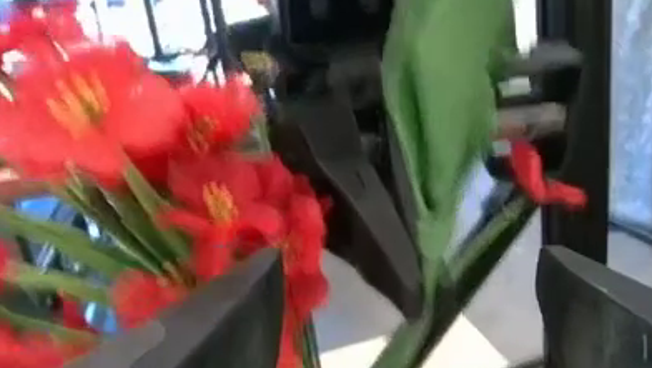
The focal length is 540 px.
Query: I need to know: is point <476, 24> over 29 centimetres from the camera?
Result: no
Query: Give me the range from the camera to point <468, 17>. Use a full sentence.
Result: From the viewpoint of this photo, point <468, 17> is 14.4 centimetres away.
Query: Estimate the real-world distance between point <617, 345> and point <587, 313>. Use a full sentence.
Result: distance from point <617, 345> to point <587, 313> is roughly 0.8 centimetres
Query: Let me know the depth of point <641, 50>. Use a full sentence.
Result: The camera is separated from point <641, 50> by 223.1 centimetres.
